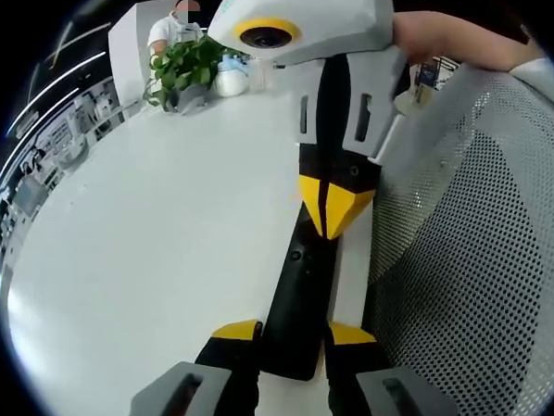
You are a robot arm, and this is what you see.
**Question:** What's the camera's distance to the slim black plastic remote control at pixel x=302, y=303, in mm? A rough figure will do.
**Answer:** 122

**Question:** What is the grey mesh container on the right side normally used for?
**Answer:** Holding or storing items

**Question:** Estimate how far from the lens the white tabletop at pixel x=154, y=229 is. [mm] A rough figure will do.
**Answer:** 191

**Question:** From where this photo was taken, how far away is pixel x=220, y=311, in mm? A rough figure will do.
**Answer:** 128

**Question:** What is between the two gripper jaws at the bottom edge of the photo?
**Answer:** A long, narrow black object is between the jaws.

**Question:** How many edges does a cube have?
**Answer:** A cube has twelve edges.

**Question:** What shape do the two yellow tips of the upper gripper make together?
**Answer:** Together they make a pointed, roughly triangular wedge shape.

